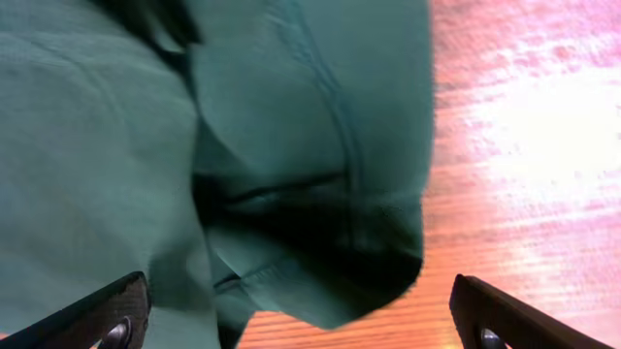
[INFO] sensor-to-point at x=140, y=148 distance (inches): 4
[INFO] distance from the point at x=247, y=207 to the point at x=467, y=311 (inches): 3
[INFO] farther from camera (the point at x=467, y=311 vs the point at x=230, y=280): point at x=230, y=280
[INFO] the point at x=245, y=106 / the point at x=230, y=280 distance (inches): 3
